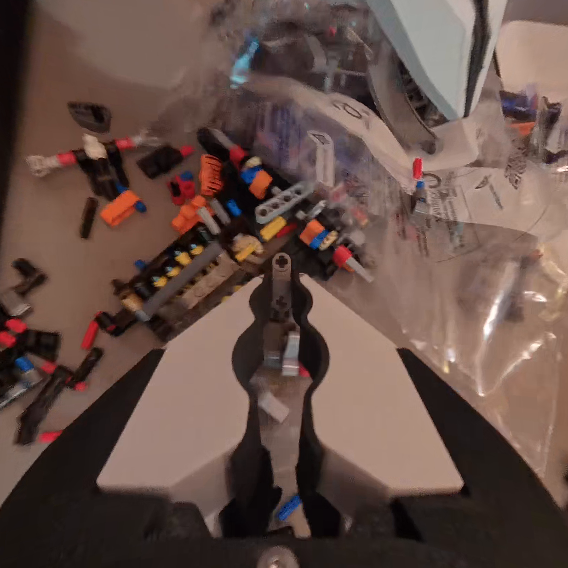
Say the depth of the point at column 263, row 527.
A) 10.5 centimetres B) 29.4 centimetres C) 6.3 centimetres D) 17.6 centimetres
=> D) 17.6 centimetres
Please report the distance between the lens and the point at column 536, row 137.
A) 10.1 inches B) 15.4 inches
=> A) 10.1 inches
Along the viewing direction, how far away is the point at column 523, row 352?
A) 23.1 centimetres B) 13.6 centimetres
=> A) 23.1 centimetres
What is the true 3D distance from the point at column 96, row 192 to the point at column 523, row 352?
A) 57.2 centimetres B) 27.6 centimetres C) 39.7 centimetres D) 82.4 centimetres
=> B) 27.6 centimetres
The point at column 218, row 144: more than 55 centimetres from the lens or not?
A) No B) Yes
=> A) No
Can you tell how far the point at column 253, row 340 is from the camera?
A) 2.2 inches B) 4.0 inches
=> B) 4.0 inches
